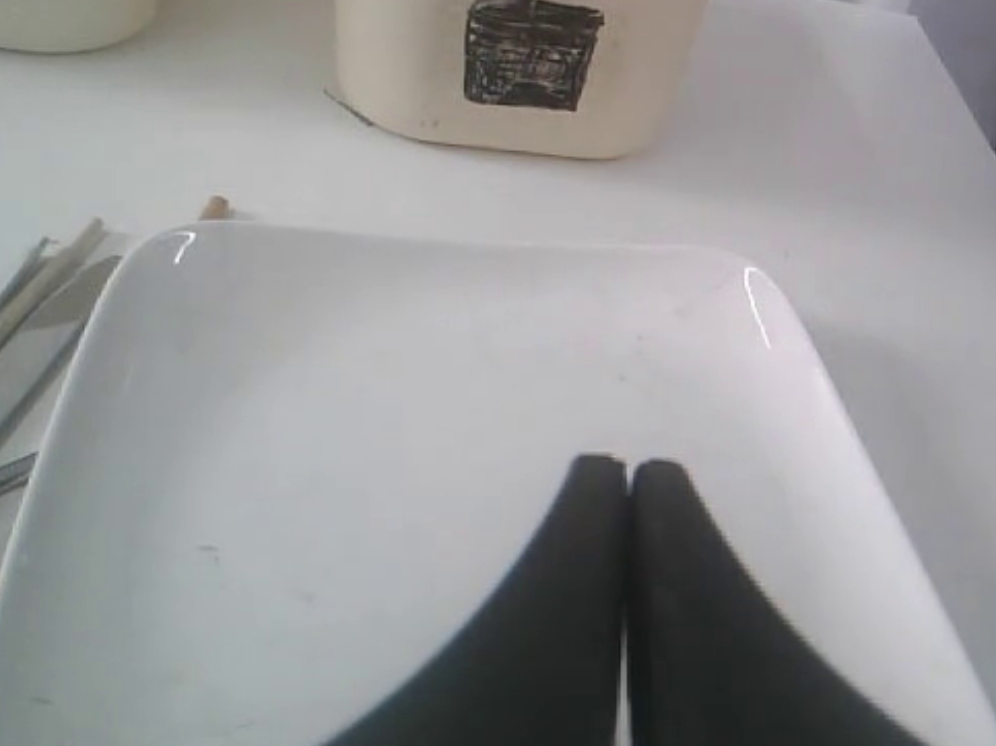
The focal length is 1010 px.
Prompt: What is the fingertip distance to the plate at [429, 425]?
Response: About 23.2 cm.

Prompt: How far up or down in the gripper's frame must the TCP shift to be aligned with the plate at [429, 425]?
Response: Down: 10.0 cm.

